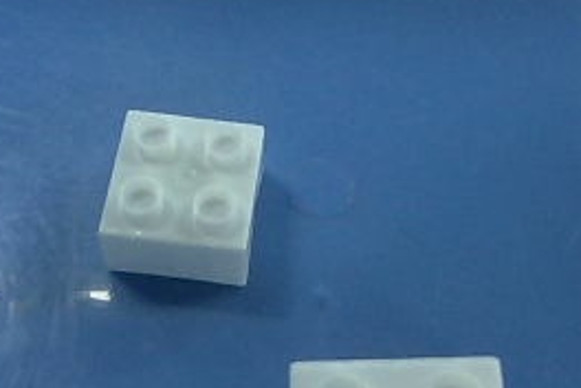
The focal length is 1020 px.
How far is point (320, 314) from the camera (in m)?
0.234
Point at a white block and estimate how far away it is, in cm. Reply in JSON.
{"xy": [179, 203], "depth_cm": 22.4}
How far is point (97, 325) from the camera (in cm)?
22.8
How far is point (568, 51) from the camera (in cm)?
28.0
